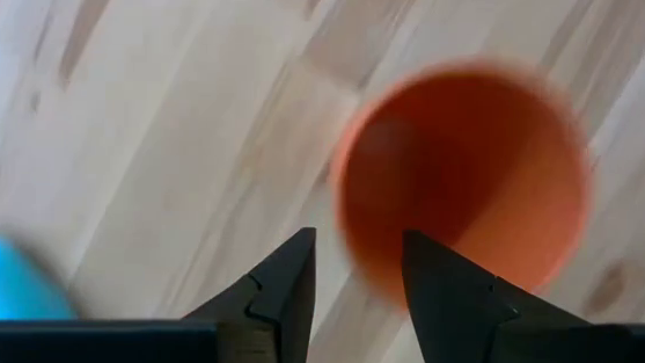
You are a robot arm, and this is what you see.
> Depth estimate for the light-blue cloth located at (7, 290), please.
[A] 0.101 metres
[B] 0.186 metres
B
> pointing at the light-blue cloth: required horizontal and vertical move
[A] 0.172 metres left, 0.059 metres down
[B] 0.172 metres right, 0.059 metres down
[C] 0.172 metres right, 0.059 metres up
[D] 0.172 metres left, 0.059 metres up
A
